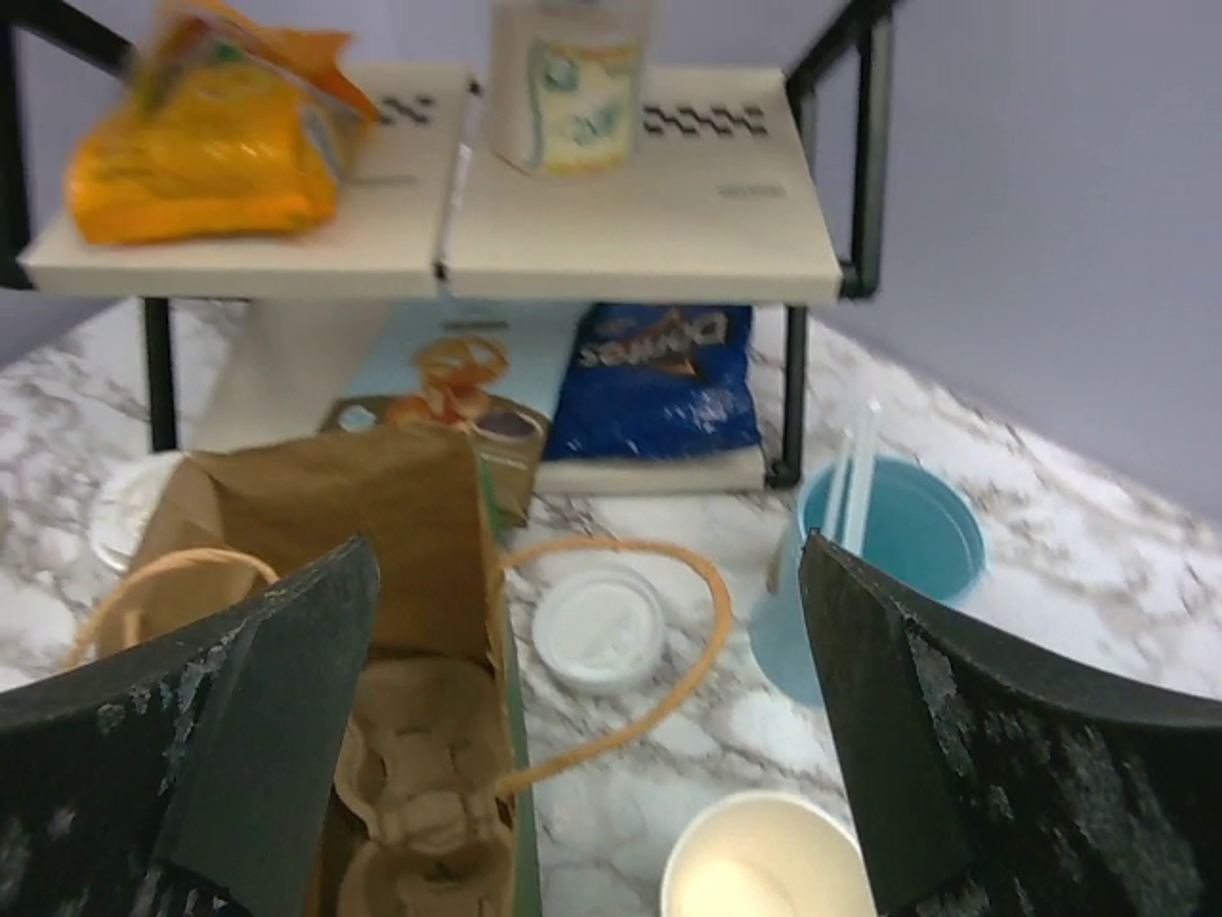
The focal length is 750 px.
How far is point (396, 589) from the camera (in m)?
0.41
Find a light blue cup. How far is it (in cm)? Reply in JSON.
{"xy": [923, 533], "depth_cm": 46.9}
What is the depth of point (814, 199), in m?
0.48
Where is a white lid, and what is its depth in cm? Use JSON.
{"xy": [600, 621], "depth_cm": 52.9}
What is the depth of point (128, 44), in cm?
49.0
